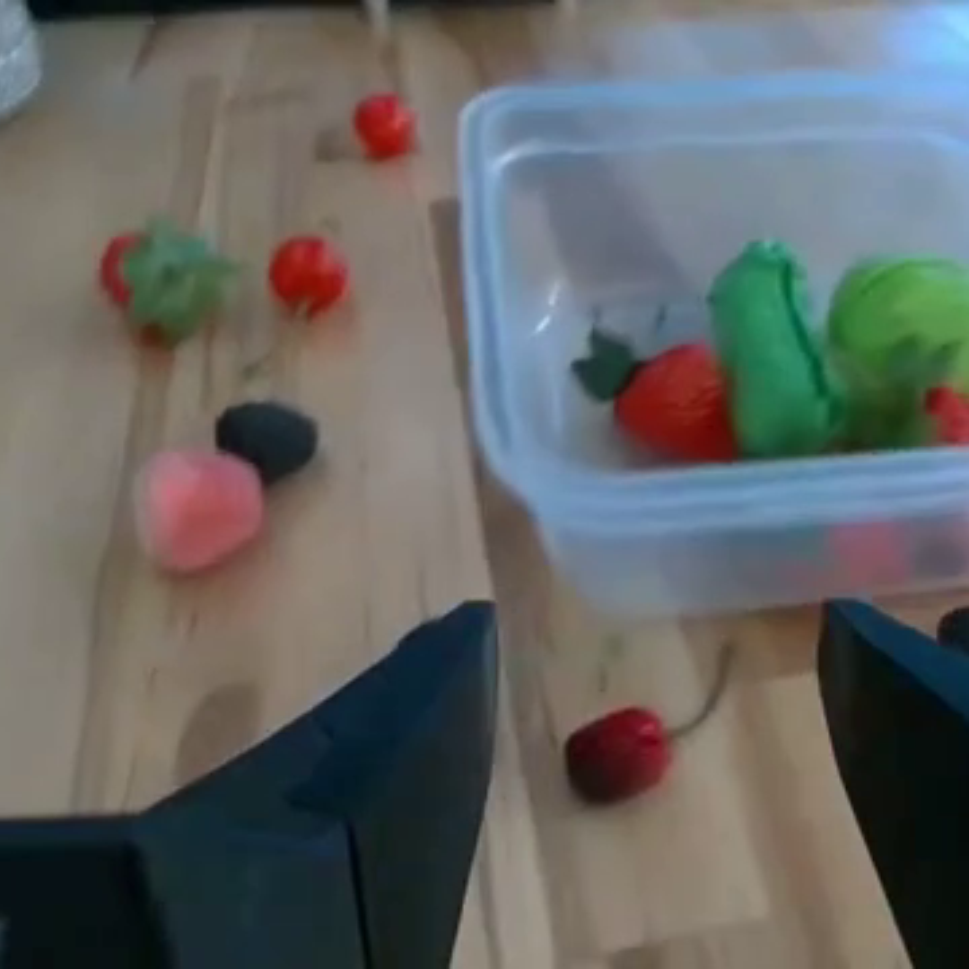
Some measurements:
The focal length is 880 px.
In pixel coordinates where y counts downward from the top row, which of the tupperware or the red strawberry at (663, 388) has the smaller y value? The tupperware
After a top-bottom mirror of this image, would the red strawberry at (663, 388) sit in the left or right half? Right
